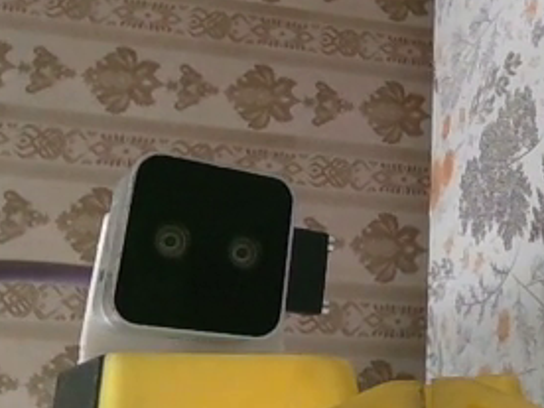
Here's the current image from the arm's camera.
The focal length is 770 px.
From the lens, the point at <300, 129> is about 78 centimetres away.
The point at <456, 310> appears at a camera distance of 59 centimetres.
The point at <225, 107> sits 78 centimetres from the camera.
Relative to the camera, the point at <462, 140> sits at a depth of 60 centimetres.
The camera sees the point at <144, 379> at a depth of 11 centimetres.
